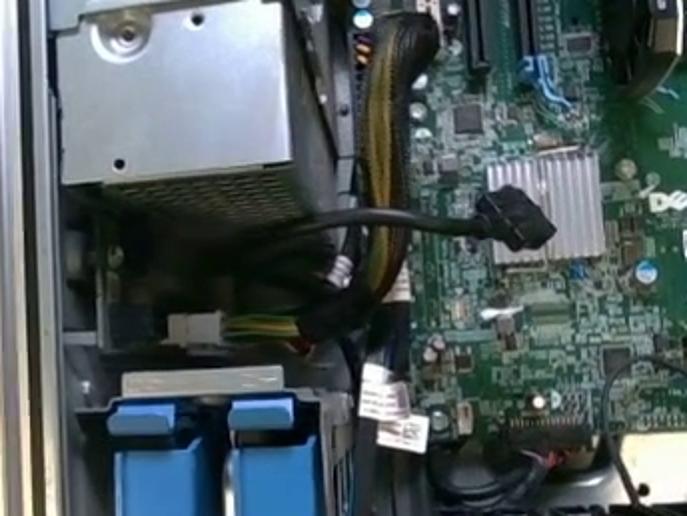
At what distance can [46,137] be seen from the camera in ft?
0.68

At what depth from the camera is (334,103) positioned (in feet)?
1.14

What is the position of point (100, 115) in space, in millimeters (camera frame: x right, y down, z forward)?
(-66, -39, 210)

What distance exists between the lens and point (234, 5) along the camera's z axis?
0.21 meters

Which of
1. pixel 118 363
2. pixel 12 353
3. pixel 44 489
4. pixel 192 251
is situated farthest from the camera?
pixel 12 353

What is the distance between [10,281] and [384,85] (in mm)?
225

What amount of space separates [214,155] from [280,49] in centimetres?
3.2

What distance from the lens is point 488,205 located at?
276 mm

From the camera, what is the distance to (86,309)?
0.727ft

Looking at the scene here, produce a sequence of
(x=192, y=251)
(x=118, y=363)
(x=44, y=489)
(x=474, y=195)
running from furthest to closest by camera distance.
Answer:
1. (x=474, y=195)
2. (x=192, y=251)
3. (x=118, y=363)
4. (x=44, y=489)

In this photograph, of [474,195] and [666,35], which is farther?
[474,195]

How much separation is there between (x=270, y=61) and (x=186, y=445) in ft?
0.35

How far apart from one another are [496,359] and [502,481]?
2.00 inches

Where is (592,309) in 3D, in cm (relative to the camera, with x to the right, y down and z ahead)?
(10.2, 2.2, 33.9)

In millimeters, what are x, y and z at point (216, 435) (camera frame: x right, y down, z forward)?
(-36, 50, 218)

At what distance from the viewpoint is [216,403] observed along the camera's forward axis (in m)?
0.21

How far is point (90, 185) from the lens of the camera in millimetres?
210

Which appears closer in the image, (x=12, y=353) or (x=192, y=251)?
(x=192, y=251)

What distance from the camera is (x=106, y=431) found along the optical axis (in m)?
0.21

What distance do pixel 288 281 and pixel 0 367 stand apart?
16.3 cm

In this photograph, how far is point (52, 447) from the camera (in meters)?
0.19

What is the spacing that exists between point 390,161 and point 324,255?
0.270 ft

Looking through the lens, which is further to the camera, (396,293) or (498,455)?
(498,455)
